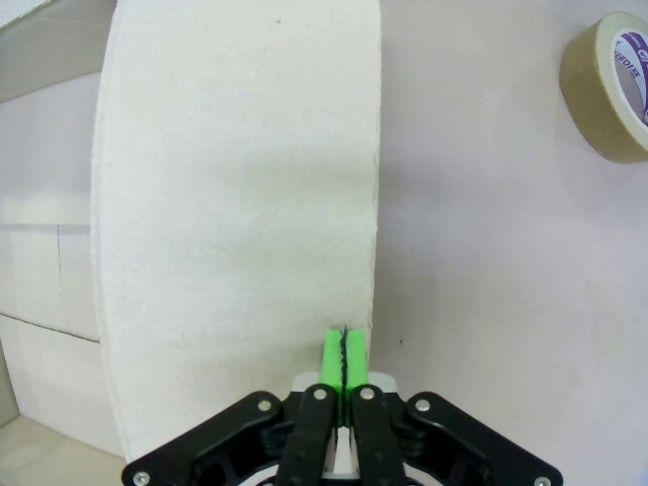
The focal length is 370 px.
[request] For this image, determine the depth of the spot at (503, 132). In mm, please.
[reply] 225
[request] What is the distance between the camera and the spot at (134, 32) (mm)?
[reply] 123
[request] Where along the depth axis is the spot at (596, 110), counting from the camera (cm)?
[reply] 17.7
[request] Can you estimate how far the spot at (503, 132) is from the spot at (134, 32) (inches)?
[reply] 9.1
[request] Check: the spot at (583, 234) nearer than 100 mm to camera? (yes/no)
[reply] No
